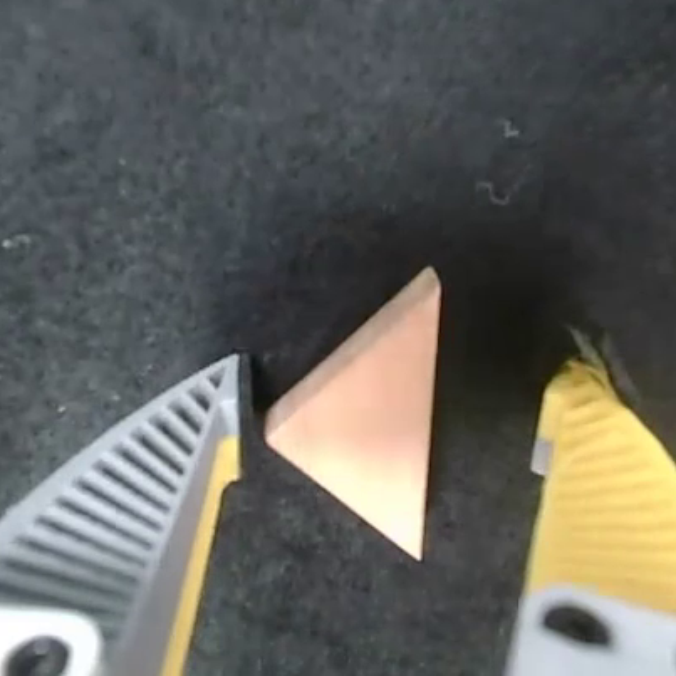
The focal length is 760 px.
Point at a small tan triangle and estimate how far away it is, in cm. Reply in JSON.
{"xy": [371, 408], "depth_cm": 11.1}
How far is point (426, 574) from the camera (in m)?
0.127
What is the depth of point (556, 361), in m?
0.114
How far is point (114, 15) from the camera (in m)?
0.089
